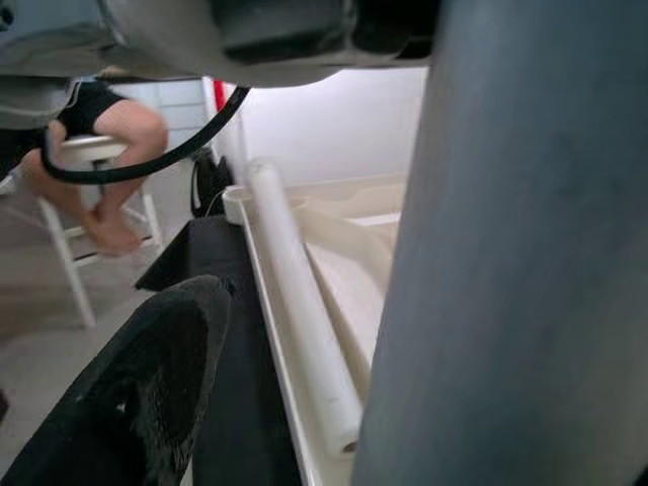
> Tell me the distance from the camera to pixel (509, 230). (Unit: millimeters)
74 millimetres.
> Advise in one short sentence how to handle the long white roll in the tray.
Grip it gently around its middle and lift it level so it doesn't tip or get dented.
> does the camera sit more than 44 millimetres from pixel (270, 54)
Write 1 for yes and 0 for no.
1
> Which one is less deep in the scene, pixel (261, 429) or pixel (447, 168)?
Pixel (447, 168).
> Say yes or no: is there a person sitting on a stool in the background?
Yes, on a white stool.
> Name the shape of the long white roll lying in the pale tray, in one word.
Cylinder
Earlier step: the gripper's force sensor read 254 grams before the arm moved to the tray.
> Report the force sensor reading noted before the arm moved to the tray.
254 grams
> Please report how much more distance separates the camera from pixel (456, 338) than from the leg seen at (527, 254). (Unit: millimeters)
20 millimetres.
